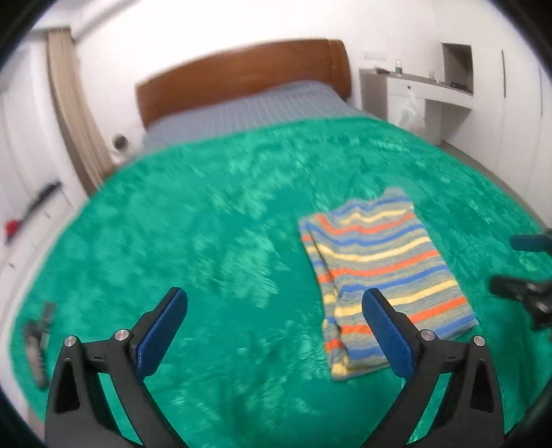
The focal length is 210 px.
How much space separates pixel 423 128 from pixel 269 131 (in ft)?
4.742

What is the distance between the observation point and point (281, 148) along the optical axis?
0.656 meters

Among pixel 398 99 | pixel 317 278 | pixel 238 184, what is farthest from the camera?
pixel 398 99

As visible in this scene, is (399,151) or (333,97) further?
(333,97)

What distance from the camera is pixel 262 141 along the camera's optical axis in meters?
0.759

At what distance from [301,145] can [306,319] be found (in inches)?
22.46

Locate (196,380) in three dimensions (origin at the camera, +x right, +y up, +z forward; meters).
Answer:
(-0.082, -0.164, 0.175)

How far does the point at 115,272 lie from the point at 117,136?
191.1 cm

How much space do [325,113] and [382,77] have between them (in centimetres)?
83.4

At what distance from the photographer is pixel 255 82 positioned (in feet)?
4.589

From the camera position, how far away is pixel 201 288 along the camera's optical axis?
27.4cm

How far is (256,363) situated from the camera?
0.615ft

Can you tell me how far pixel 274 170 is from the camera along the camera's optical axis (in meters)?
0.529

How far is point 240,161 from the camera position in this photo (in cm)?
61.8

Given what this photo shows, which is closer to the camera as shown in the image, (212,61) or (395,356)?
(395,356)

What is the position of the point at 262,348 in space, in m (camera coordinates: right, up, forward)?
(-0.011, -0.128, 0.200)

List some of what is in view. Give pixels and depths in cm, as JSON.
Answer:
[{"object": "wooden headboard", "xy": [241, 75], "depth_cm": 136.0}, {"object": "striped knit garment", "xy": [383, 265], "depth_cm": 24.4}, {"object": "green bedspread", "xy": [206, 241], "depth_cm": 35.2}]

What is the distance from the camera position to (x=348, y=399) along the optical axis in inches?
5.59
